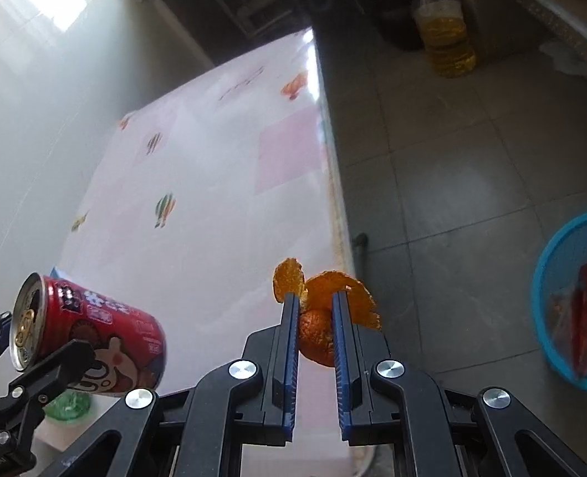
Q: Depth to the oil bottle @ (444, 28), please.
A: 80.1 cm
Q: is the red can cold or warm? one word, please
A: unknown
Q: If I drew a straight line from the point at (174, 193) to the oil bottle @ (444, 28), how long would it be?
A: 90.0 cm
Q: What's the camera depth reading for the point at (495, 262)?
A: 59.4 cm
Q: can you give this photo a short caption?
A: robot gripper at a table's edge
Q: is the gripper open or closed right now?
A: mostly closed, with a small gap
Q: Find the distance between the point at (290, 361) and the camera.
A: 8.5 cm
